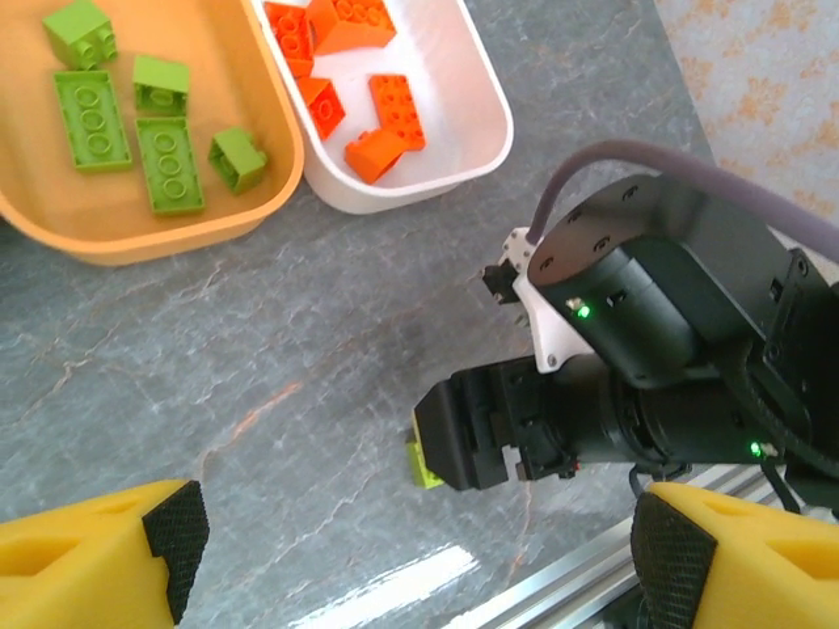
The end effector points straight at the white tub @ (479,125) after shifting 0.046 meters to the right and 0.030 meters up.
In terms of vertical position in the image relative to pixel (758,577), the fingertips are further up.
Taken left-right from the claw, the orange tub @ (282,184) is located 0.088 meters to the left.
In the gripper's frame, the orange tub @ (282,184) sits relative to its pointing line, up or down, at 0.005 meters up.
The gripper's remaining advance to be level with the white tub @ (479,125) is 0.366 meters.
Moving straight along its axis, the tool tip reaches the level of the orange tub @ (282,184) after 0.260 meters.
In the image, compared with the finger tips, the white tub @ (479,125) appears higher.
